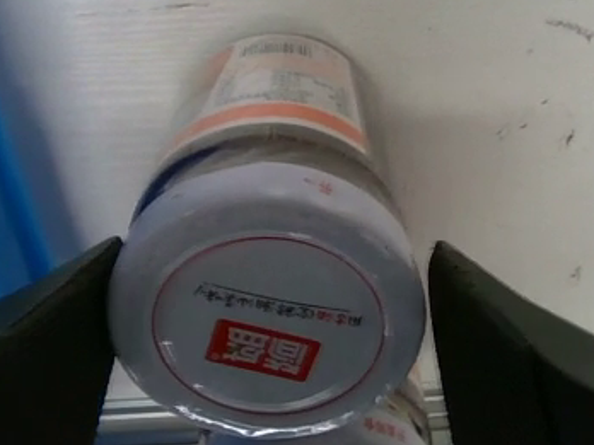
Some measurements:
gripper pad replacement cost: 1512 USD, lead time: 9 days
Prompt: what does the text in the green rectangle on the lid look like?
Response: The rectangle on the lid is red, not green, with white characters in it.

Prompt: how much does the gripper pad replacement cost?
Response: 1512 USD

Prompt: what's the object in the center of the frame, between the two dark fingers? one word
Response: Jar

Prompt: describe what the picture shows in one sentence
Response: A close-up of a white-lidded jar with a red logo and an orange-striped label, sitting between two dark gripper fingers, with part of another similar item below it and a scuffed pale surface behind.

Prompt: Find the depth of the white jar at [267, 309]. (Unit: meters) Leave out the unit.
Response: 0.124

